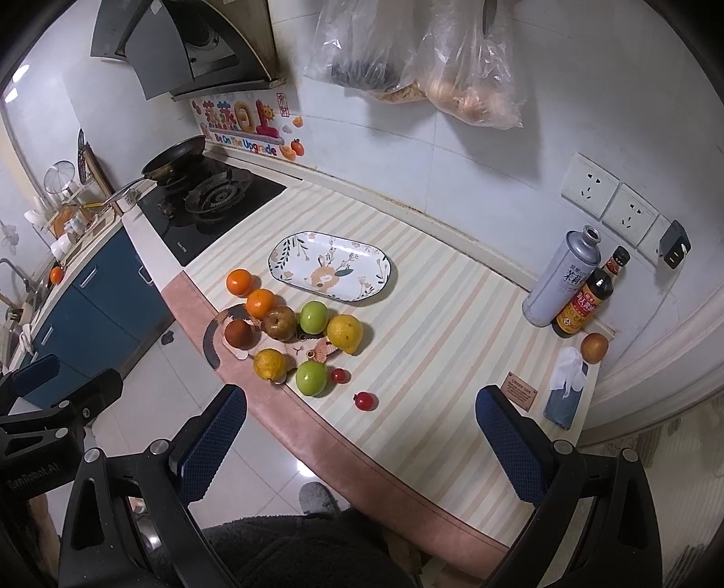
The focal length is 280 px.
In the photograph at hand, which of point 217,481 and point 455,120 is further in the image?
point 217,481

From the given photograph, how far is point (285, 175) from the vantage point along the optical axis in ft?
2.826

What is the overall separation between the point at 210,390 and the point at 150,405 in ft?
1.485

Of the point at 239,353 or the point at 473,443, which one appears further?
the point at 239,353

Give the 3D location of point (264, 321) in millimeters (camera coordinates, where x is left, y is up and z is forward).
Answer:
(179, -26, 503)

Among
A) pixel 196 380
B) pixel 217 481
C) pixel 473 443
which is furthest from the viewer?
pixel 196 380

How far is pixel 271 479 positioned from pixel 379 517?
0.916 metres

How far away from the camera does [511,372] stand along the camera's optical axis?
472mm

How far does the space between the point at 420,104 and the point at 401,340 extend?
46.6cm

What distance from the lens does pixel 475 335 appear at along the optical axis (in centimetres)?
51.9

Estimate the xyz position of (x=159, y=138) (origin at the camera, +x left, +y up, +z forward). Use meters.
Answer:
(0.980, 0.827, 0.908)

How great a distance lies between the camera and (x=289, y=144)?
2.496ft

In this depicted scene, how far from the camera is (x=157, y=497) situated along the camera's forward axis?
0.046 metres

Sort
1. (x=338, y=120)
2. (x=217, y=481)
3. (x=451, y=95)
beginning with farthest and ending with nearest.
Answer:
1. (x=217, y=481)
2. (x=338, y=120)
3. (x=451, y=95)

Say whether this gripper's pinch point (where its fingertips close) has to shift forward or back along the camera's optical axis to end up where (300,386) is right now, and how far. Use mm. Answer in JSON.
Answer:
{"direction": "forward", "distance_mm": 322}

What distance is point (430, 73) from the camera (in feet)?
0.964

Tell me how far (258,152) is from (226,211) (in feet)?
1.048

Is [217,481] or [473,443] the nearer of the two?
[473,443]

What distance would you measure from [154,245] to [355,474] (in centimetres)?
89.6

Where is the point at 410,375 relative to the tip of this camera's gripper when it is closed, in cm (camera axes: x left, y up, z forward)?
(-8.9, -8.5, 35.6)

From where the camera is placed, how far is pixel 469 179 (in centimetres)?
49.2

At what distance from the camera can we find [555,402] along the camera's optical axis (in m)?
0.418

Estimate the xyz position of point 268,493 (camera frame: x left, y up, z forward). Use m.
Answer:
(0.410, -0.831, 1.001)

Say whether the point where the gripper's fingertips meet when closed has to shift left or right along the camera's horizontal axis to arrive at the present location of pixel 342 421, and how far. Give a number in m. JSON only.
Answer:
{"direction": "left", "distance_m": 0.031}

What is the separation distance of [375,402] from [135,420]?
1.602m

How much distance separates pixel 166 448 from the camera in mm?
66

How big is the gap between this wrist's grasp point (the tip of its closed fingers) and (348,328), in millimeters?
348
